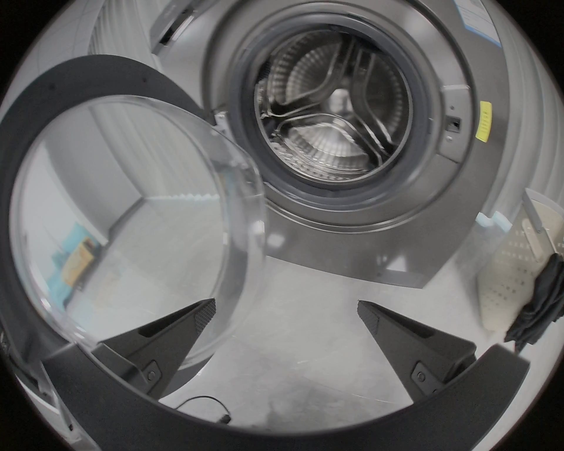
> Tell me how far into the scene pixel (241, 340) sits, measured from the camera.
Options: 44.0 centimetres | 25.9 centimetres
44.0 centimetres
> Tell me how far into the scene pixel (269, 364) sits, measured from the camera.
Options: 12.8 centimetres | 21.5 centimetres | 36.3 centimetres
36.3 centimetres
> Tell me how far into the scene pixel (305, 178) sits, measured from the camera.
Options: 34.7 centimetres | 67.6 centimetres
34.7 centimetres
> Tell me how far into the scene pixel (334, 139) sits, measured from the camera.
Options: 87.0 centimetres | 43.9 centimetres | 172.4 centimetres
43.9 centimetres
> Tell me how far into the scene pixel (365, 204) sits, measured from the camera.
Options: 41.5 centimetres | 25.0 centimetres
25.0 centimetres
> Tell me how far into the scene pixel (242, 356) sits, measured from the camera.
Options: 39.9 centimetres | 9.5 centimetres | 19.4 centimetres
39.9 centimetres
